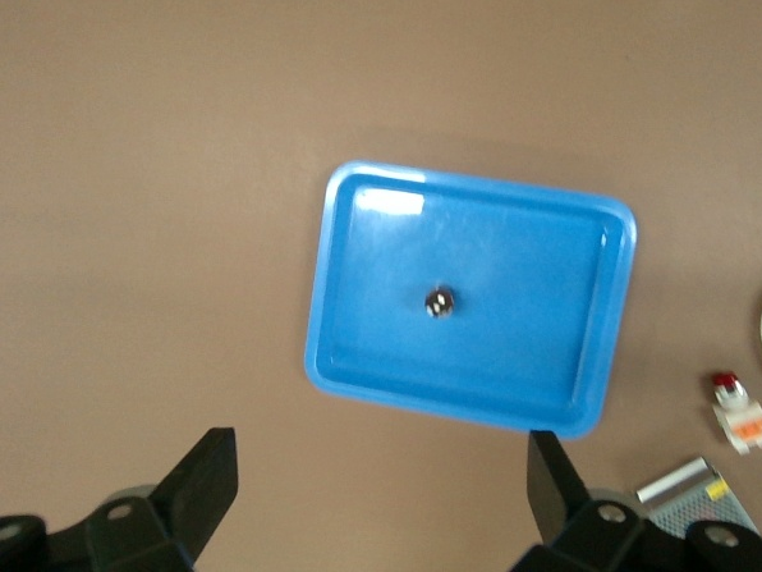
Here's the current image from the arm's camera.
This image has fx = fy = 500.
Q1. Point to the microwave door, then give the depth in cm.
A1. no microwave door visible

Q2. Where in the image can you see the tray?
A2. (336, 356)

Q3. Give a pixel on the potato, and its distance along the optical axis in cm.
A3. no potato in view

